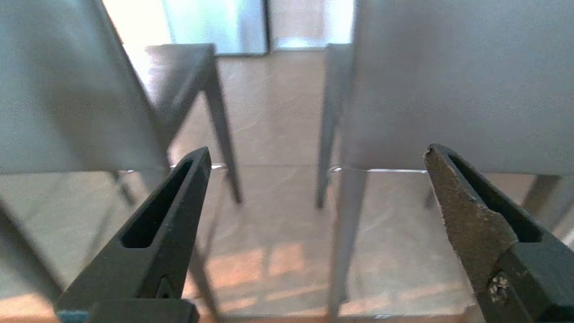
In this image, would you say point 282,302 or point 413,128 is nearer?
point 413,128

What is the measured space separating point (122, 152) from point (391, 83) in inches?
14.46

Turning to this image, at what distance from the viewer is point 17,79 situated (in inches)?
14.13

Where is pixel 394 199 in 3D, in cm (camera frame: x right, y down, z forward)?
(37.9, 13.5, 107.7)

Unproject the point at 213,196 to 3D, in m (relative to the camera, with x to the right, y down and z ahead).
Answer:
(-0.264, 0.127, 1.128)

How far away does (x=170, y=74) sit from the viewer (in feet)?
1.948

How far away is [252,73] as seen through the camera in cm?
188.2

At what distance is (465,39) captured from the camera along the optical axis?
1.051 ft

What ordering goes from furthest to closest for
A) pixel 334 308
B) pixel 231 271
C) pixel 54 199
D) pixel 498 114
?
1. pixel 54 199
2. pixel 231 271
3. pixel 334 308
4. pixel 498 114

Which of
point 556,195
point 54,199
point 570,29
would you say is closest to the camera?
point 570,29

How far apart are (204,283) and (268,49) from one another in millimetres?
1753

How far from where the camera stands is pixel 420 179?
115.3 centimetres

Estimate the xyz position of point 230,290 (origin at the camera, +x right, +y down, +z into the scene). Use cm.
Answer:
(-15.4, 35.5, 85.1)

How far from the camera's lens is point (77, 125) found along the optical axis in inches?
15.80

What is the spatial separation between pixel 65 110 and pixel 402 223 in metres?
0.935

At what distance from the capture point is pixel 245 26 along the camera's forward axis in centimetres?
195.3

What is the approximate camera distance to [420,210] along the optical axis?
1036 mm

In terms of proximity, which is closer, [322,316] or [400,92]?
[400,92]

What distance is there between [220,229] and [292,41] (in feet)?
5.055

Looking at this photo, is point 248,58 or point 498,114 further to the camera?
point 248,58

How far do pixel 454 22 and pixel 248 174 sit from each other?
968 millimetres

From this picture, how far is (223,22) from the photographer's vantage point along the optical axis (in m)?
1.937

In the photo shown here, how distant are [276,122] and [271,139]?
0.134 metres
